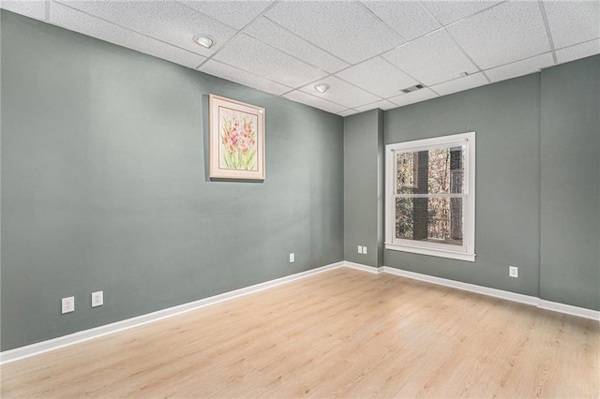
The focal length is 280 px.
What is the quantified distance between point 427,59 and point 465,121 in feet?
4.31

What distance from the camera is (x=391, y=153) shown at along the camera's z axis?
451 centimetres

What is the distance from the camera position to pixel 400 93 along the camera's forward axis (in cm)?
379

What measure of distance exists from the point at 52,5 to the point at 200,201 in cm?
194

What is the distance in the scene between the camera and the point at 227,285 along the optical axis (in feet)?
11.0

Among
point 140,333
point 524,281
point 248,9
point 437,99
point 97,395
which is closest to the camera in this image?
point 97,395

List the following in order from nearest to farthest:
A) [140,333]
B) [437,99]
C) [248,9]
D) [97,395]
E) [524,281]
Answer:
[97,395] < [248,9] < [140,333] < [524,281] < [437,99]

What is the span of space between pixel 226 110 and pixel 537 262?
13.1 feet

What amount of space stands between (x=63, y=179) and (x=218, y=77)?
189cm

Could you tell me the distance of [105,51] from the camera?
251 cm

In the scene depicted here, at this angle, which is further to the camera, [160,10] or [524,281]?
[524,281]

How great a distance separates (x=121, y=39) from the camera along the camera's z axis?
8.17ft

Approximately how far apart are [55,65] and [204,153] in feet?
4.59

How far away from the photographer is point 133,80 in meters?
2.68

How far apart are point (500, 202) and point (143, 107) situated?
417 cm

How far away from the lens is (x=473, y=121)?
3645 millimetres

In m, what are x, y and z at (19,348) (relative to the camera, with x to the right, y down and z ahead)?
(-2.14, 1.14, 2.12)

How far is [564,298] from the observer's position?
2.92m

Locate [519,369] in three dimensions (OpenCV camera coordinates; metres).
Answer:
(1.57, 1.22, 1.99)

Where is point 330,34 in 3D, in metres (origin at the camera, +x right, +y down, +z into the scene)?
(0.26, -1.43, 2.41)

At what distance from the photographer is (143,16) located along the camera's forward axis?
85.1 inches

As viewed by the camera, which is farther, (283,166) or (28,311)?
(283,166)

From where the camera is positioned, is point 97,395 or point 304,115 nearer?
point 97,395
